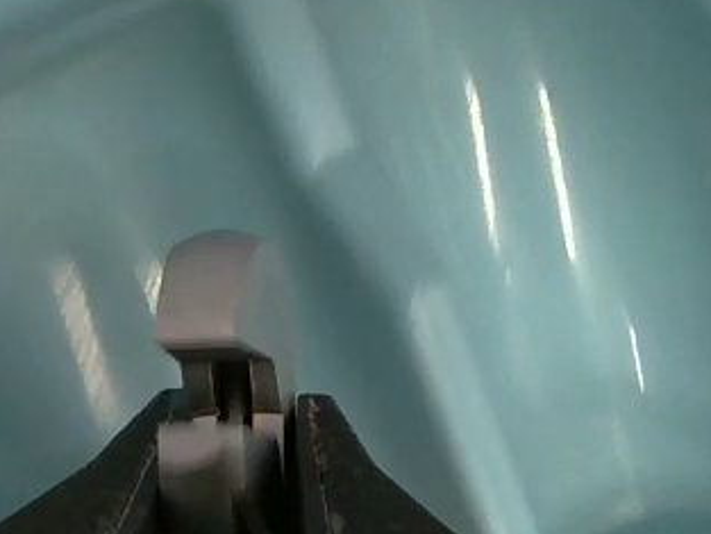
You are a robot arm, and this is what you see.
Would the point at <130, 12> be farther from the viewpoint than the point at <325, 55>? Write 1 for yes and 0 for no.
0

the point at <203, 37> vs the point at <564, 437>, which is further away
the point at <564, 437>

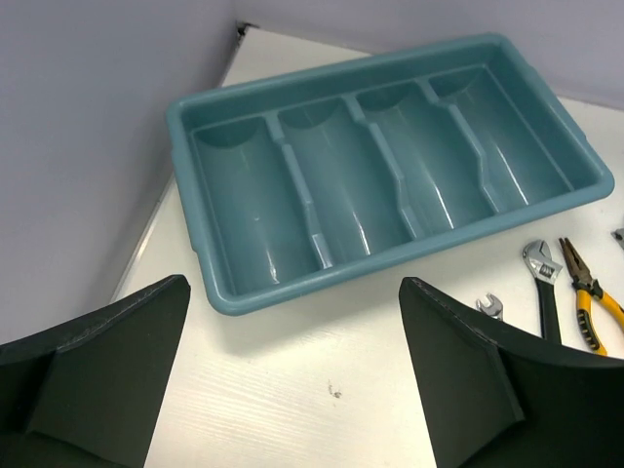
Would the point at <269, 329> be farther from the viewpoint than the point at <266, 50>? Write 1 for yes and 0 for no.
0

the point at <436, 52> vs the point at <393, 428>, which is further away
the point at <436, 52>

